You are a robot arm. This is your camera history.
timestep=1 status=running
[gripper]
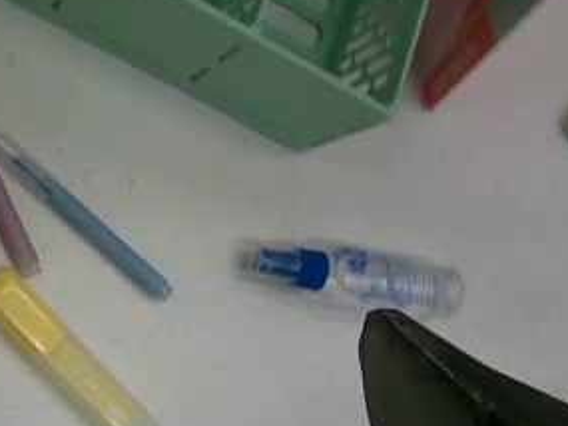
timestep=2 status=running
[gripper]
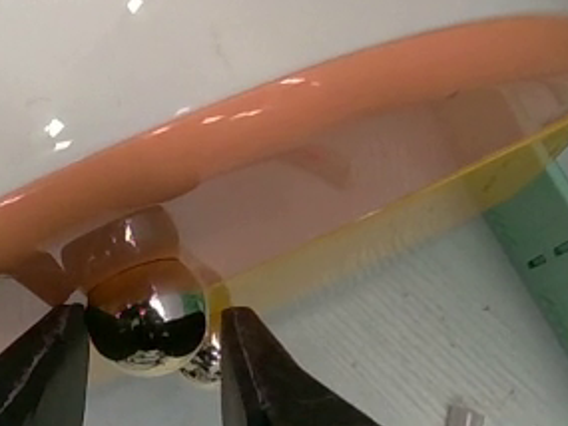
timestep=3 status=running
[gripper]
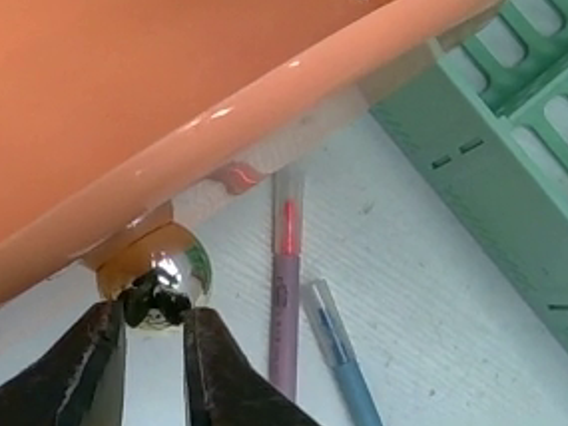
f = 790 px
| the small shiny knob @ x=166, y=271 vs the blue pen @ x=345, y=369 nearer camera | the small shiny knob |
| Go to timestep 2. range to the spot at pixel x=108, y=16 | 11.3 centimeters |
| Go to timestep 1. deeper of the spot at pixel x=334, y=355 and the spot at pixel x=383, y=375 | the spot at pixel x=334, y=355 |
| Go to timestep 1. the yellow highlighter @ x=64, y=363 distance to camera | 37.1 centimeters |
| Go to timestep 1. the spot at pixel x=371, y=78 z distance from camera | 42.1 centimeters |
